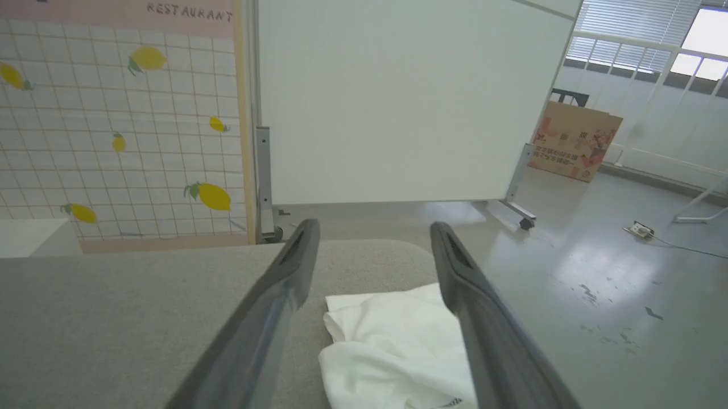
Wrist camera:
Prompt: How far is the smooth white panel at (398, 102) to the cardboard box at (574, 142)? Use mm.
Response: 1747 mm

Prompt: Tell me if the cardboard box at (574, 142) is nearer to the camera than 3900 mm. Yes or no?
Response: yes

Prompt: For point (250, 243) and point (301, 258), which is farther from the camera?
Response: point (250, 243)

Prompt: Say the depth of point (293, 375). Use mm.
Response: 233 mm

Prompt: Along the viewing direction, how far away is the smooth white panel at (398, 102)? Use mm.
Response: 1024 mm

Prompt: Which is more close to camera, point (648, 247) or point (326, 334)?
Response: point (326, 334)

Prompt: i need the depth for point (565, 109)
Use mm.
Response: 2013 mm

